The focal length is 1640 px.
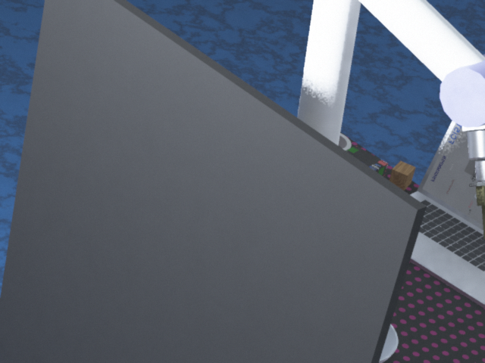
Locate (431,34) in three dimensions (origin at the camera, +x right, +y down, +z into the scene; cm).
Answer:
(32.3, -25.2, 280.1)

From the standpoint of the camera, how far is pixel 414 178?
496.5 cm

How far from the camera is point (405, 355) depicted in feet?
9.60

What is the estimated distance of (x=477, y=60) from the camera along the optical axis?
110.55 inches

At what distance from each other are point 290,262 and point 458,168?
95.5 cm

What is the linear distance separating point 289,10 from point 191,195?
3.25 m

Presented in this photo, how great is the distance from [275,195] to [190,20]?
315.5 cm

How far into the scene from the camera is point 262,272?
8.355 feet

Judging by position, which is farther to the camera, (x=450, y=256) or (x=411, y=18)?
(x=450, y=256)

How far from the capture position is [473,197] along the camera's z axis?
3.34m

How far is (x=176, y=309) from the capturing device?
2.73 m

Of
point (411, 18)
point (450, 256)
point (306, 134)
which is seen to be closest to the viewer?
point (306, 134)

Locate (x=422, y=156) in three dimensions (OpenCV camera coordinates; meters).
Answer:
(0.559, -0.077, 5.088)

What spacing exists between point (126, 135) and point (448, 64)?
56.7 cm

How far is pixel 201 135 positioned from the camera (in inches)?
101.36

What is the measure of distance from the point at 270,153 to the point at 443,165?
3.232ft

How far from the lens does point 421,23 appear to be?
2.80m

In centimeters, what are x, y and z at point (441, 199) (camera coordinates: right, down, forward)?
(41.0, 3.7, 337.9)

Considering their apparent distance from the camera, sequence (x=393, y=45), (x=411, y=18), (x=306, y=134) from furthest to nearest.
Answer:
(x=393, y=45) > (x=411, y=18) > (x=306, y=134)

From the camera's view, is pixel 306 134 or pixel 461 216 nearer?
pixel 306 134

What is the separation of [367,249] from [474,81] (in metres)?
0.53

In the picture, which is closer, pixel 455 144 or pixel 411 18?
pixel 411 18

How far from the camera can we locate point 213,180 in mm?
2579
